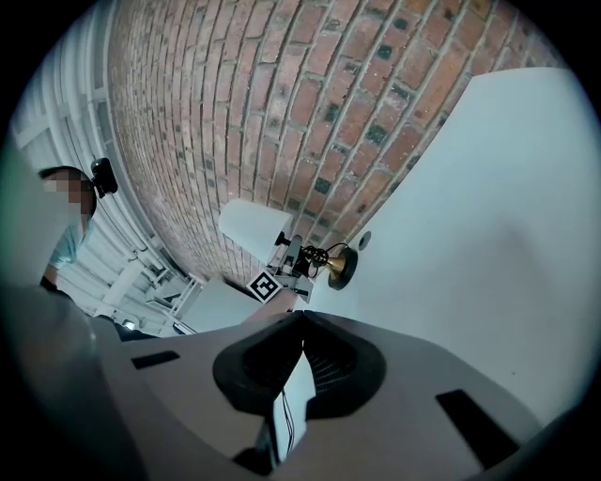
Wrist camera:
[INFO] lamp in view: yes
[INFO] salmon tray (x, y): can't see any salmon tray
